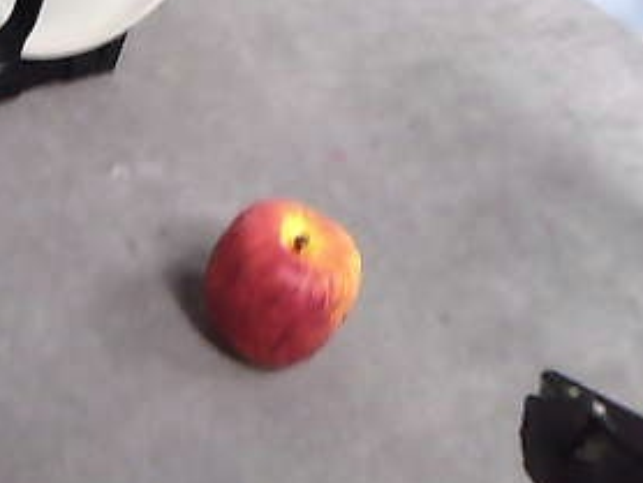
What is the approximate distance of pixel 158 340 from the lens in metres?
0.495

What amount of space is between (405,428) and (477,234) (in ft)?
0.600

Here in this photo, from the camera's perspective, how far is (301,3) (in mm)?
795

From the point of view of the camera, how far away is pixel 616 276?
0.704 meters

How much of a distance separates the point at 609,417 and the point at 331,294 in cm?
36.2

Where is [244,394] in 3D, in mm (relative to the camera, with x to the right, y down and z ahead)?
(-36, 72, 495)

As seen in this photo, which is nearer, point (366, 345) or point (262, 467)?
point (262, 467)

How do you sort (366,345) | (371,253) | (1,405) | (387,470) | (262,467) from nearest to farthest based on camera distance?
(1,405)
(262,467)
(387,470)
(366,345)
(371,253)

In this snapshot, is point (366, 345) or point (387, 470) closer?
point (387, 470)

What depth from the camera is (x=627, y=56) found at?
0.970m

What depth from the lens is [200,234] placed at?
0.562 metres

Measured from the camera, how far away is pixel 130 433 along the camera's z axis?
1.477 feet

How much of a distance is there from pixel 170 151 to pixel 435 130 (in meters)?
0.220

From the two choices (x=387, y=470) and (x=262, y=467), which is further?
(x=387, y=470)

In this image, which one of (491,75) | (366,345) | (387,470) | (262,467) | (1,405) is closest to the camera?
(1,405)

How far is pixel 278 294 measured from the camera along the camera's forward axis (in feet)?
1.554

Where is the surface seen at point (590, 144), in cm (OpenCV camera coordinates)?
(19.9, -7.3, 82.0)

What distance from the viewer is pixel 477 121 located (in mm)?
776

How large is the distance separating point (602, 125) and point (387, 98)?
0.198m

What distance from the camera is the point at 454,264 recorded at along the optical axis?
0.641 m

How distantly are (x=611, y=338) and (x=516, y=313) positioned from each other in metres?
0.063

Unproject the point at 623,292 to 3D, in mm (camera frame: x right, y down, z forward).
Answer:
(187, 31, 694)

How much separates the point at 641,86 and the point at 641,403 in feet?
1.297
